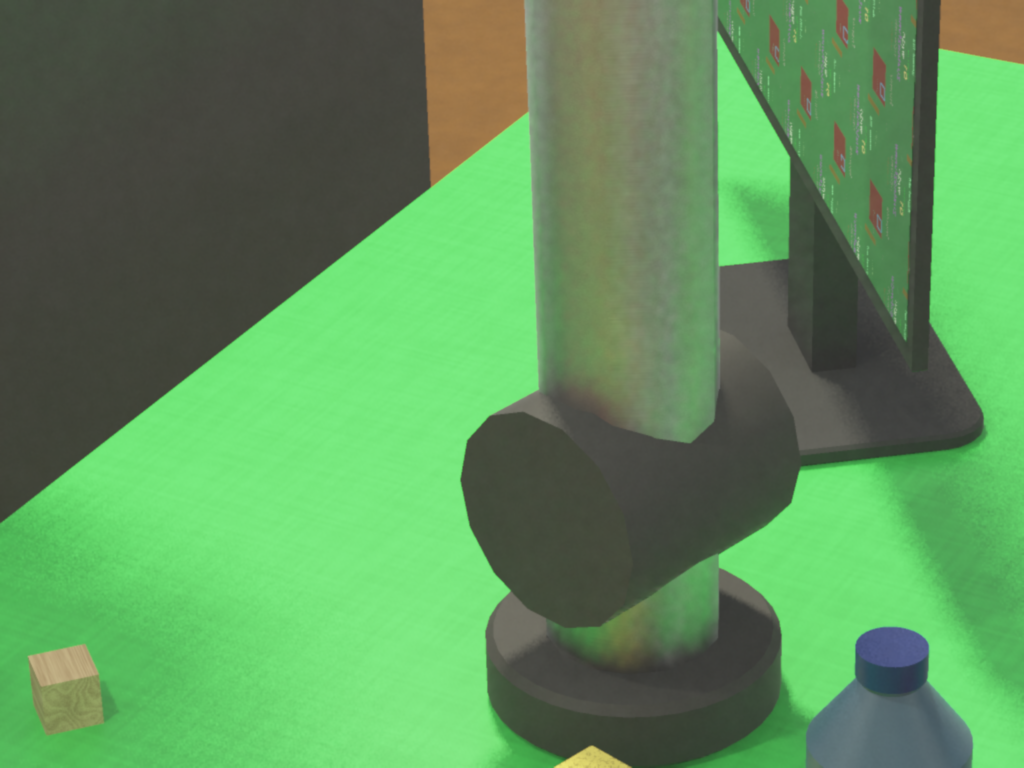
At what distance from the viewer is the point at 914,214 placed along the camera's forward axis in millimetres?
1598

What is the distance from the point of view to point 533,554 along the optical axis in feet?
5.136

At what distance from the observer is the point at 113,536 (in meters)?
1.778

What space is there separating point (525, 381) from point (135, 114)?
41.7 cm

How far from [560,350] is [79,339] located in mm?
735

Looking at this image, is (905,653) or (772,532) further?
(772,532)

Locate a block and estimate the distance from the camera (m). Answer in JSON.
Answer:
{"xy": [66, 689], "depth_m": 1.615}

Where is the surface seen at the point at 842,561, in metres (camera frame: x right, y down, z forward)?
(0.166, 0.089, 1.737)

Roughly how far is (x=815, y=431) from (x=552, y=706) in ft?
1.032

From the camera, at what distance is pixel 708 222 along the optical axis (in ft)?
4.933

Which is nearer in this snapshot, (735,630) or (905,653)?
(905,653)

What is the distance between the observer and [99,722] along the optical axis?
64.14 inches

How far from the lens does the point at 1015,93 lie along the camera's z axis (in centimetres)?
222.4

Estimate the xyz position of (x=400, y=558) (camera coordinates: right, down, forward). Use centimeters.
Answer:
(-5.6, 8.8, 175.1)

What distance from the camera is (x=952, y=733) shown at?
4.614ft

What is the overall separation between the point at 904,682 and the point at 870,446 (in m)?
0.438

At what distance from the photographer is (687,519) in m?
1.539

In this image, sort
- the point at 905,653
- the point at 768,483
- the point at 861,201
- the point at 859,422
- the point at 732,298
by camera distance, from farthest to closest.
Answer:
the point at 732,298 > the point at 859,422 > the point at 861,201 > the point at 768,483 > the point at 905,653
